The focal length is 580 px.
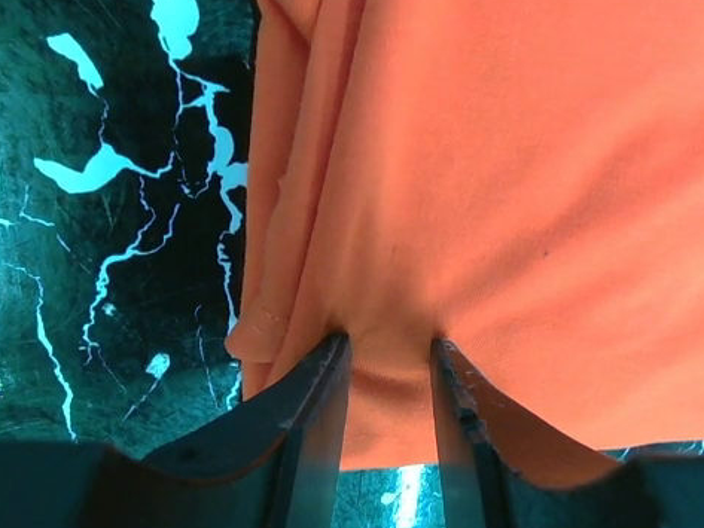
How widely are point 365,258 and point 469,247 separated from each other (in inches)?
1.07

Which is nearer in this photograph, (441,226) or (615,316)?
(441,226)

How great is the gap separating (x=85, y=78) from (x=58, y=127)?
0.42 inches

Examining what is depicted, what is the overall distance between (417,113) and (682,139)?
0.079m

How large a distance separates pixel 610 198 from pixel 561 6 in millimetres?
51

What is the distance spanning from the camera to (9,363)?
128mm

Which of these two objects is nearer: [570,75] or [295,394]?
[295,394]

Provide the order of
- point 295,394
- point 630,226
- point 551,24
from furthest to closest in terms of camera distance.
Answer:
point 630,226, point 551,24, point 295,394

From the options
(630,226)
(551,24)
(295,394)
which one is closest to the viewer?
(295,394)

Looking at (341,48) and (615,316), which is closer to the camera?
(341,48)

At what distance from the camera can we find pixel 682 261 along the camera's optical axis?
16.4cm

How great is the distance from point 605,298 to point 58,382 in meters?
0.141

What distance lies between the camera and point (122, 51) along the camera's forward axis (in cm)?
11.3

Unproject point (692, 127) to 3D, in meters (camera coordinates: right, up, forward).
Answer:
(0.090, 0.036, 0.148)

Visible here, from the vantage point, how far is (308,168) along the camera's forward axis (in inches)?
4.79

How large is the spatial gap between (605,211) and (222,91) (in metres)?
0.099

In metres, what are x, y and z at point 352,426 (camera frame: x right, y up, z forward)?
(0.000, -0.043, 0.151)

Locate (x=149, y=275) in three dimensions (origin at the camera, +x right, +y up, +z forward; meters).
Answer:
(-0.044, -0.003, 0.131)

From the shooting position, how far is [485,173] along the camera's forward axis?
134 millimetres

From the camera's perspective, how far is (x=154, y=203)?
0.125m

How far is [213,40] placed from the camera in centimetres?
11.8

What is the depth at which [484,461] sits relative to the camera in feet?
0.243

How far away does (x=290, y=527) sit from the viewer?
0.242 feet
